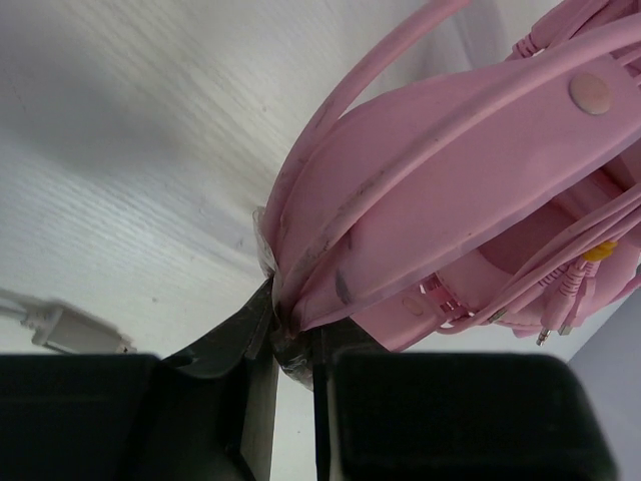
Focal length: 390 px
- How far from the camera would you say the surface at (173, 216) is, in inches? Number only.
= 7.1
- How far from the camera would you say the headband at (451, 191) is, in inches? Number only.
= 3.6
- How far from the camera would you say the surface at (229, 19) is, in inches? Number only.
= 5.9
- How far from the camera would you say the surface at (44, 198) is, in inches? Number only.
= 5.9
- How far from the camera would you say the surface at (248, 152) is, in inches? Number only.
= 7.2
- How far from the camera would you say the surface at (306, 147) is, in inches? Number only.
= 4.0
